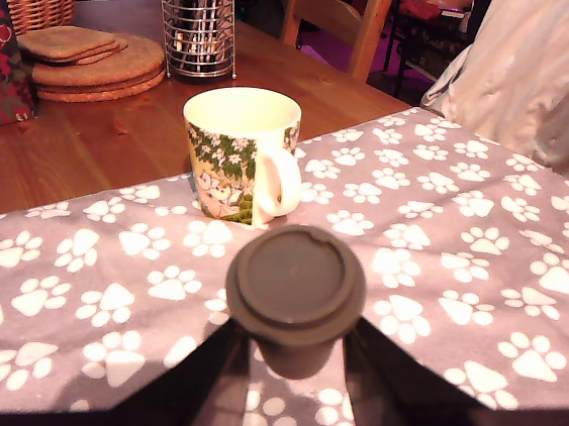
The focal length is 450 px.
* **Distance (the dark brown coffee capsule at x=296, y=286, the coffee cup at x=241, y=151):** 19.9 cm.
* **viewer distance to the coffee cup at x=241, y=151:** 29.9 cm.
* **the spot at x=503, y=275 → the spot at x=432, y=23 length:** 231.4 cm.
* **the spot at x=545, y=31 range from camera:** 57.4 cm.
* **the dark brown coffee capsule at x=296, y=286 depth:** 11.1 cm.
